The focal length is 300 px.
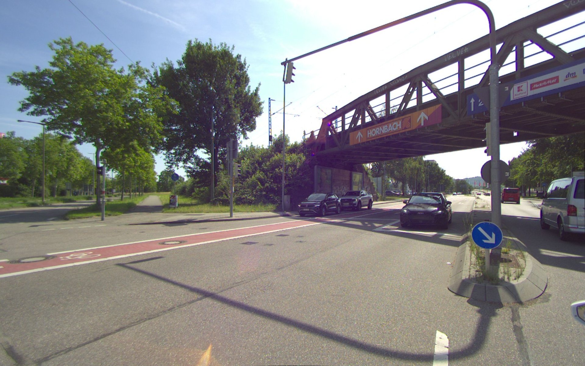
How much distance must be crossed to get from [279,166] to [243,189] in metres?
3.95

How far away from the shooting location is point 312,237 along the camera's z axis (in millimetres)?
9424

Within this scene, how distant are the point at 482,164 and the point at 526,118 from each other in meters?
13.4

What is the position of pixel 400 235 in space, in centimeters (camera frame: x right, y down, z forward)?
(339, 154, 959)

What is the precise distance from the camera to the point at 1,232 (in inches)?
448

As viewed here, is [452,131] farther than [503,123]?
Yes

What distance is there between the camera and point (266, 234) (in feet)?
33.5

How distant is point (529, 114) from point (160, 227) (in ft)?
65.0

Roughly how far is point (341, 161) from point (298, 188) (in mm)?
14094

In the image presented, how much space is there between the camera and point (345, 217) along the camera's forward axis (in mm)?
15828

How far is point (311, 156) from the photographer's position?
97.9 ft

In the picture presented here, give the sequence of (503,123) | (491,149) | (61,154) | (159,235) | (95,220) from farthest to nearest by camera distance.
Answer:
(61,154) → (503,123) → (95,220) → (159,235) → (491,149)

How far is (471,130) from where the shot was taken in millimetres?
20806

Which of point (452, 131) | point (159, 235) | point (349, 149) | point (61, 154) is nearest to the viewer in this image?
point (159, 235)

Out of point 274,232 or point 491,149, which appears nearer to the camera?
point 491,149

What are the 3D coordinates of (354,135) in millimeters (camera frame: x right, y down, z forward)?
(4782, -3835, 24181)

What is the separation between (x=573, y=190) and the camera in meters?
8.46

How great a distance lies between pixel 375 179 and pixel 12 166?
6049 centimetres

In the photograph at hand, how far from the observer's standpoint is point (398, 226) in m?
11.8

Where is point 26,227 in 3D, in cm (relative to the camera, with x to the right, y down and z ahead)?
(-1150, 176, 1287)

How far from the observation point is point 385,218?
14.8 meters

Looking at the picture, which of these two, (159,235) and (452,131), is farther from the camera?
(452,131)

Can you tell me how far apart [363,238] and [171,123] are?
27.7 metres
